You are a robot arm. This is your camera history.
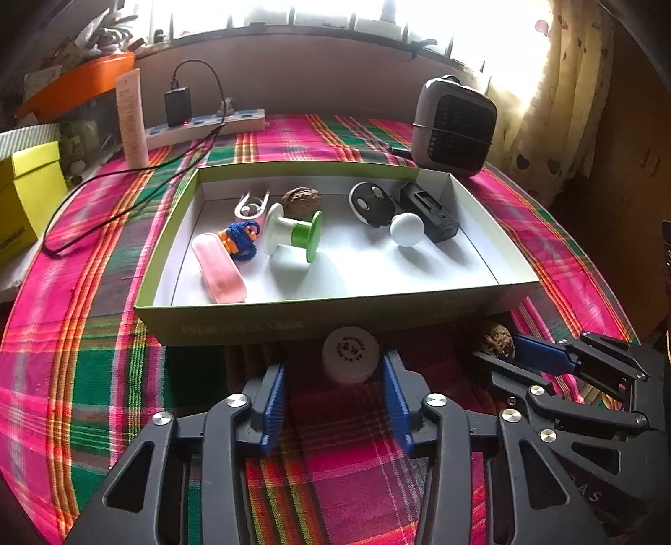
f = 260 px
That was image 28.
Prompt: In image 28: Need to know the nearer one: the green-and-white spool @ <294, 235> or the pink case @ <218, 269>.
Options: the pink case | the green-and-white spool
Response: the pink case

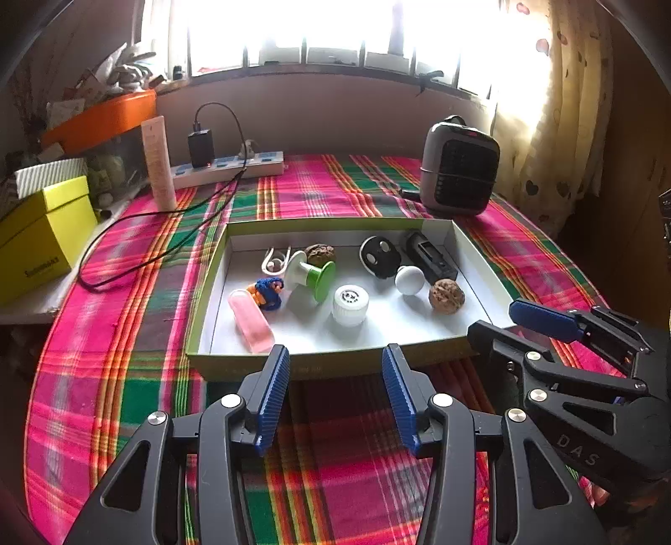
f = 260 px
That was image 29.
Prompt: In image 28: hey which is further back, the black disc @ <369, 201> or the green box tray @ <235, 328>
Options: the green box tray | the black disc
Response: the black disc

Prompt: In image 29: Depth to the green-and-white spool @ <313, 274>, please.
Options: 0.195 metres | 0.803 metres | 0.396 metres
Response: 0.195 metres

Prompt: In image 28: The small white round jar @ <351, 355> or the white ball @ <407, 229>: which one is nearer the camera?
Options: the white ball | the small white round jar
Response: the small white round jar

